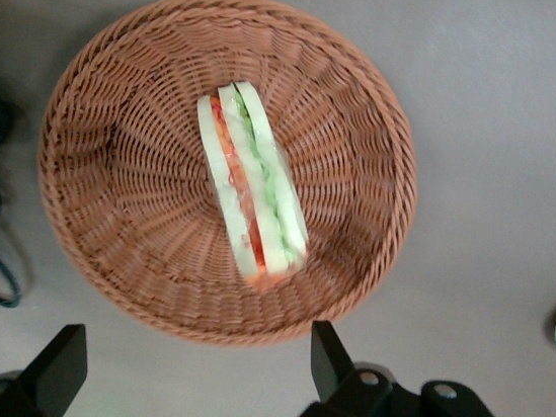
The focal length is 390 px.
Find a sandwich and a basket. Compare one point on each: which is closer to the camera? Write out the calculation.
Sandwich: pixel (252, 184), depth ≈ 25.8 cm
Basket: pixel (120, 184), depth ≈ 35.4 cm
Comparison: 25.8 < 35.4
Answer: sandwich
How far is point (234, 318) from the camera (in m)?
0.36
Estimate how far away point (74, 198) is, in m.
0.33
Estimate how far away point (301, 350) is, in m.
0.42
